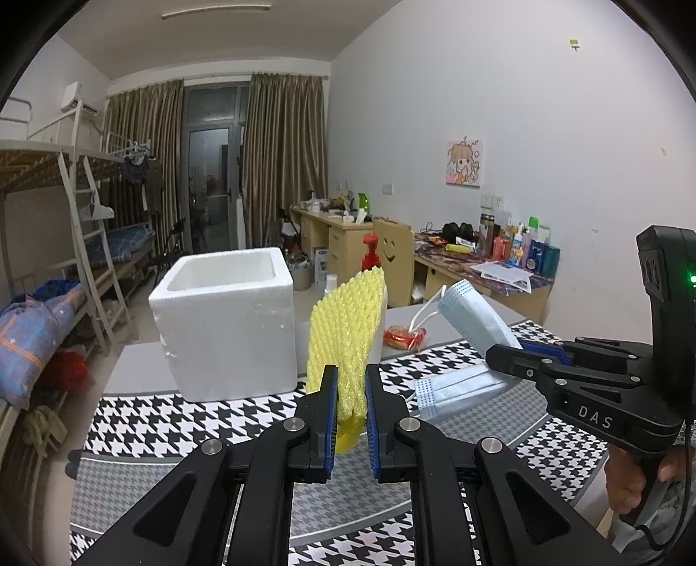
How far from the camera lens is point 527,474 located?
49mm

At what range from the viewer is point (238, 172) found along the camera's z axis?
315.0 cm

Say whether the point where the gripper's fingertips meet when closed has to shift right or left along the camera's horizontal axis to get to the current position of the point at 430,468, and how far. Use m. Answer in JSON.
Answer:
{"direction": "right", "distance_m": 0.021}

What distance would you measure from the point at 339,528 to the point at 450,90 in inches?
82.05

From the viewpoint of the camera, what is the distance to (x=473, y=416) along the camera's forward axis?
313 mm

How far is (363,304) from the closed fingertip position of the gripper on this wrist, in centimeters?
4.1

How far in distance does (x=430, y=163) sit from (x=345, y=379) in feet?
6.368

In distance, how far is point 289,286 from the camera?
287 millimetres

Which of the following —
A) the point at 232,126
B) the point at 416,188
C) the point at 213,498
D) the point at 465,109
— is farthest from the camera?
the point at 232,126

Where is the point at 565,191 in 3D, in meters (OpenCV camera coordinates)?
(0.990, -0.515, 0.851)

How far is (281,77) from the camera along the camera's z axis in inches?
103.17

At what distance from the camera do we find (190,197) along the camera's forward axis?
301.7cm

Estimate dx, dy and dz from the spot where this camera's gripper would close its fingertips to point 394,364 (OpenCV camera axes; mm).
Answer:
(72, 63, 291)

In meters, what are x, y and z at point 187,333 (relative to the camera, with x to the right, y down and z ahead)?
(-0.185, 0.034, 0.263)

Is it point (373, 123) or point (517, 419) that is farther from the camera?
point (373, 123)

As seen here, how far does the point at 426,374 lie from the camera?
39.8cm

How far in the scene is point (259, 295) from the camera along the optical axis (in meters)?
0.277

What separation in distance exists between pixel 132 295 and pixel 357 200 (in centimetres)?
278.8

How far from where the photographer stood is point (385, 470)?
0.065 m

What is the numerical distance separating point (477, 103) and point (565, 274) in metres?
1.112

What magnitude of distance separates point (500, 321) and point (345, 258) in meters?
1.782

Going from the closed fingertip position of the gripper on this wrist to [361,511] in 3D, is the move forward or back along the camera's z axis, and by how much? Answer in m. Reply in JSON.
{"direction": "forward", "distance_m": 0.068}

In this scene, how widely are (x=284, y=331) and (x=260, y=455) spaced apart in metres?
0.247

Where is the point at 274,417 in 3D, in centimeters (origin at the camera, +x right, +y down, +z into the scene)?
(-9.5, 14.2, 30.6)

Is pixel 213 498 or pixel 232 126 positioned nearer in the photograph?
pixel 213 498

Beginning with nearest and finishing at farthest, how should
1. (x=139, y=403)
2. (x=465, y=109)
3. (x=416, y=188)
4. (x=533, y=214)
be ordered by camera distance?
(x=139, y=403), (x=533, y=214), (x=465, y=109), (x=416, y=188)

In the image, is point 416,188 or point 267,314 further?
point 416,188
